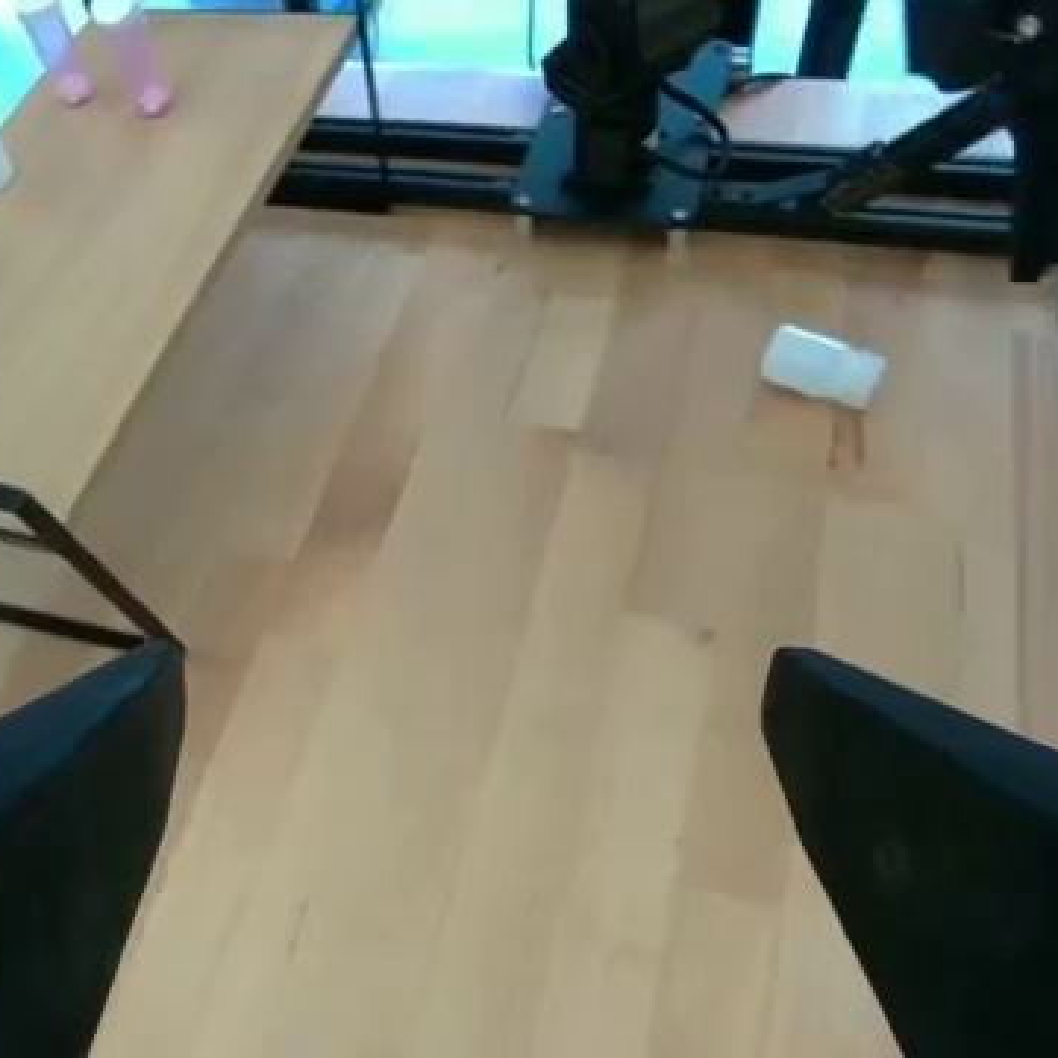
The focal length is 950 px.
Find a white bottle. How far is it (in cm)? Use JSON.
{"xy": [821, 365], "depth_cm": 54.9}
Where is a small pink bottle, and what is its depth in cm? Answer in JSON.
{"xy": [139, 54], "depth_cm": 57.4}
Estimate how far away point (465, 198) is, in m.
0.696
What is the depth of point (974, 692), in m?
0.456
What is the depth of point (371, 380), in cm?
62.5
